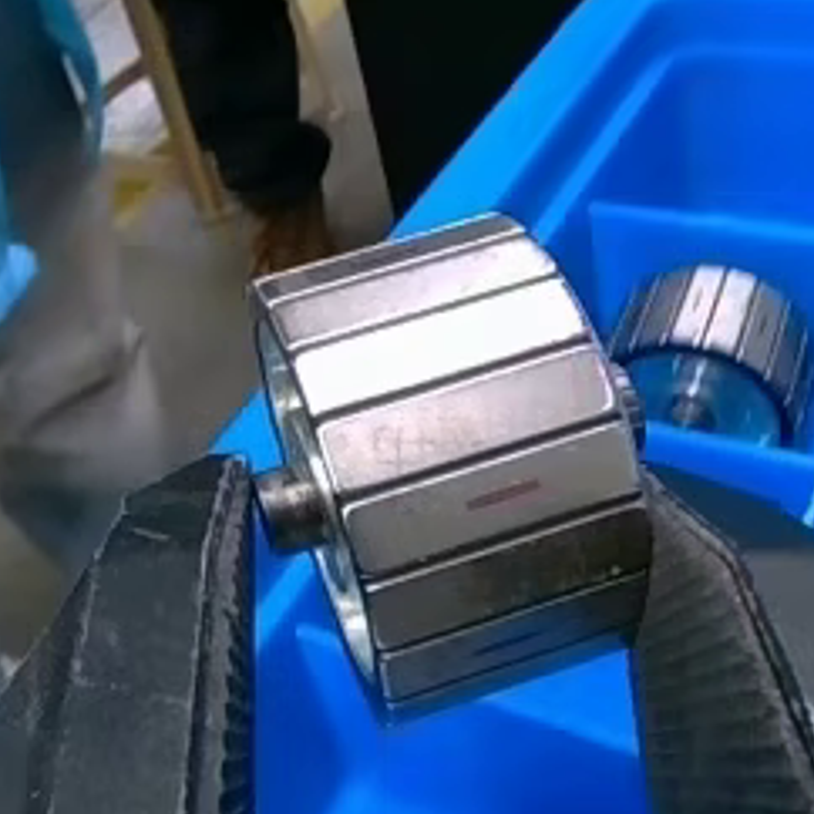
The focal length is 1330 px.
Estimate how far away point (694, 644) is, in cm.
8.4
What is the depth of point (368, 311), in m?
0.098
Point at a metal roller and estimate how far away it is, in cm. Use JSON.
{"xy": [455, 418], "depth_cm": 9.1}
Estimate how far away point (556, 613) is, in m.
0.094
